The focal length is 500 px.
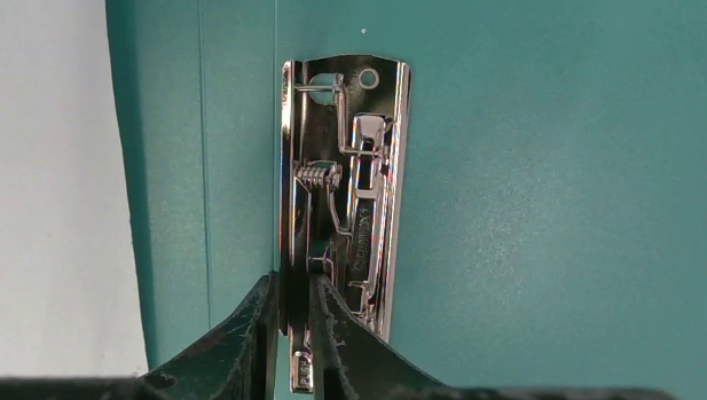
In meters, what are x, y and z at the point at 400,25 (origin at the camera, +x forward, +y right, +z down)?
(0.132, 0.012, -0.045)

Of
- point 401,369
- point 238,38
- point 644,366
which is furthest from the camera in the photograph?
point 644,366

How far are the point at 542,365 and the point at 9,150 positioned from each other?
17.5 centimetres

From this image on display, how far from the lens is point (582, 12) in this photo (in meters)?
0.13

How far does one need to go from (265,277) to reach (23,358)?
3.78 inches

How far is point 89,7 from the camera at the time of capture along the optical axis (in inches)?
5.13

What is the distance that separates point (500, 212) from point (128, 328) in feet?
0.40

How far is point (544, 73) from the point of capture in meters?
0.14

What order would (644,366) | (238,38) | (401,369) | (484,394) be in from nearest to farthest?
(484,394), (401,369), (238,38), (644,366)

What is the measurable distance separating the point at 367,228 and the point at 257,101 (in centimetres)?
4.7

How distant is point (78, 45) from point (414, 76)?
9.3cm

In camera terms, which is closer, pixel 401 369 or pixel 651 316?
pixel 401 369

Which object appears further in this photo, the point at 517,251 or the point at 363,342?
the point at 517,251

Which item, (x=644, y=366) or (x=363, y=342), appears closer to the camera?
(x=363, y=342)

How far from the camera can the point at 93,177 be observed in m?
0.14

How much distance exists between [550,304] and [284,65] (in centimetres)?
10.3

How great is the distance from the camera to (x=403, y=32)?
0.435 feet

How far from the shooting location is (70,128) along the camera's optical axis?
0.453ft

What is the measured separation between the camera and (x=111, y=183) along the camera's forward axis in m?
0.14

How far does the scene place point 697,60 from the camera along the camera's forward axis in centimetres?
13.5

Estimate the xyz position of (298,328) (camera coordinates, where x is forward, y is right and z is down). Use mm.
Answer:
(147, -17, 39)

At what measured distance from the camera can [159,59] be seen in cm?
13.4

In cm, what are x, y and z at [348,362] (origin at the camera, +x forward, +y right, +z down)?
(8.3, -0.1, 2.7)
